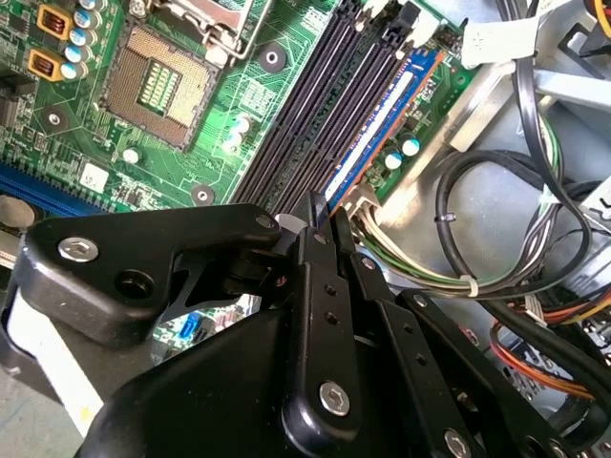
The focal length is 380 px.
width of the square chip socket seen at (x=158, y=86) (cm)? 4.3
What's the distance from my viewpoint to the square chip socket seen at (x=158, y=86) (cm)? 16.8
